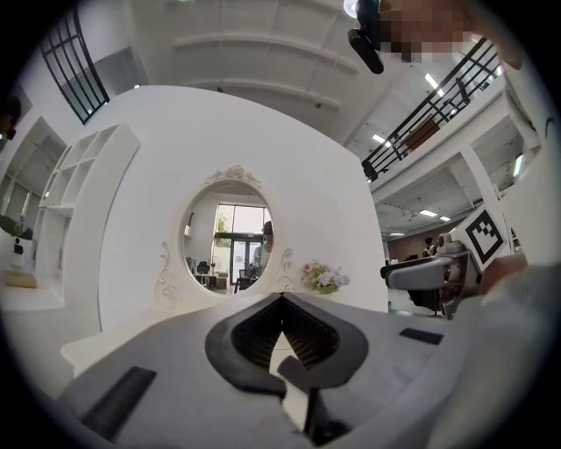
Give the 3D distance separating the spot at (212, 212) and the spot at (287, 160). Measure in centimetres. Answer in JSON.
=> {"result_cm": 57.5}
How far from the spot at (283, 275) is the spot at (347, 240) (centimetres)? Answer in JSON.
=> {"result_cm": 45.2}
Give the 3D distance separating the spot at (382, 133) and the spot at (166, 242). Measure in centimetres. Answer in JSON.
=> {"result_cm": 650.5}
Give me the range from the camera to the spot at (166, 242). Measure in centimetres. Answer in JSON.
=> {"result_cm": 50.3}
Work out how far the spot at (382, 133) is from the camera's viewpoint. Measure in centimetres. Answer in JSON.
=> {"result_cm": 369.5}
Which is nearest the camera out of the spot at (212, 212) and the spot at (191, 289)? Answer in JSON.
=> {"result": "spot at (191, 289)"}
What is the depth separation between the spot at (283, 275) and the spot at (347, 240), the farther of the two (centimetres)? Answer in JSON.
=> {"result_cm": 16.6}
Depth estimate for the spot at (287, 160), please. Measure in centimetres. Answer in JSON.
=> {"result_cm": 83.0}
